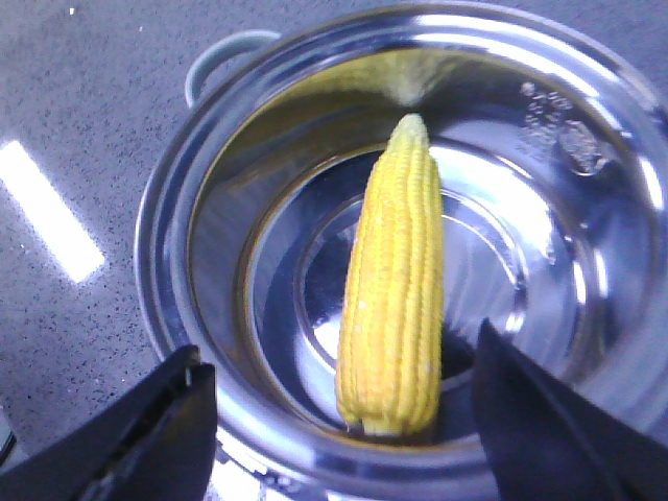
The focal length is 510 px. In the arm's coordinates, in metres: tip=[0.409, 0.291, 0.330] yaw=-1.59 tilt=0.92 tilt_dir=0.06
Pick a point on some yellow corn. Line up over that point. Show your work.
Yellow corn: pixel (398, 283)
Spot straight below the gripper: (370, 447)
Gap right in the picture ≈ 0.016 m
Gap up in the picture ≈ 0.071 m
Picture right, in the arm's axes = (cos(yaw), sin(yaw)) = (cos(-1.59), sin(-1.59)) = (-0.019, -1.000)
Picture up, in the arm's axes = (-sin(yaw), cos(yaw)) = (1.000, -0.019)
Move = gap right * picture right + gap up * picture up = 0.016 * (-0.019, -1.000) + 0.071 * (1.000, -0.019) = (0.071, -0.017) m
New position = tip + move = (0.409, 0.291) + (0.071, -0.017) = (0.480, 0.274) m
Length of the move = sqrt(0.071^2 + (-0.017)^2) = 0.073 m
Already lined up (within 0.02 m)? 0.073 >= 0.02, so no
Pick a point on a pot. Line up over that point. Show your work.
Pot: pixel (209, 157)
Spot straight below the gripper: (370, 447)
Gap right in the picture ≈ -0.073 m
Gap up in the picture ≈ 0.138 m
Picture right, in the arm's axes = (cos(yaw), sin(yaw)) = (cos(-1.59), sin(-1.59)) = (-0.019, -1.000)
Picture up, in the arm's axes = (-sin(yaw), cos(yaw)) = (1.000, -0.019)
Move = gap right * picture right + gap up * picture up = -0.073 * (-0.019, -1.000) + 0.138 * (1.000, -0.019) = (0.139, 0.070) m
New position = tip + move = (0.409, 0.291) + (0.139, 0.070) = (0.548, 0.361) m
Length of the move = sqrt(0.139^2 + 0.070^2) = 0.156 m
Already lined up (within 0.02 m)? 0.156 >= 0.02, so no
